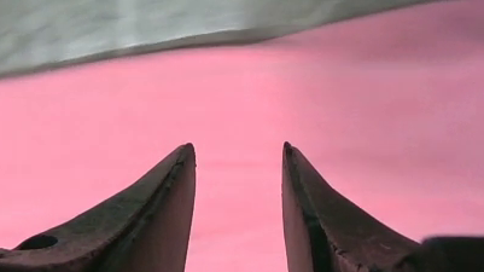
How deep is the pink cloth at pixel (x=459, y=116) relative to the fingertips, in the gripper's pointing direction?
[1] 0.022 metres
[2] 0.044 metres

2

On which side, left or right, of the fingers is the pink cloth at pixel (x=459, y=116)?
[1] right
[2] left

1

